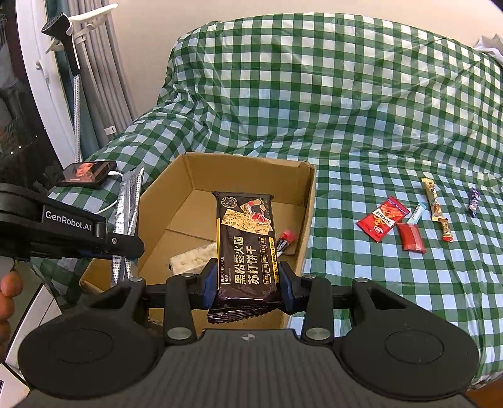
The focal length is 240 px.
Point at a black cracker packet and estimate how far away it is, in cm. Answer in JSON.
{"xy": [248, 278], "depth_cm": 13.1}
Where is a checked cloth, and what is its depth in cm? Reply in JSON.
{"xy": [386, 105], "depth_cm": 54.6}
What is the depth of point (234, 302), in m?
0.118
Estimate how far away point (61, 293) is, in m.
0.280
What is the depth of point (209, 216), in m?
0.480
